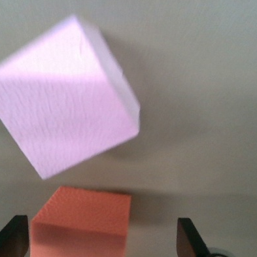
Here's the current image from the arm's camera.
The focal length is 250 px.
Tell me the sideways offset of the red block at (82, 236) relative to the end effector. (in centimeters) The side offset from the fingertips to the red block at (82, 236) works out to 1.1 cm to the left.
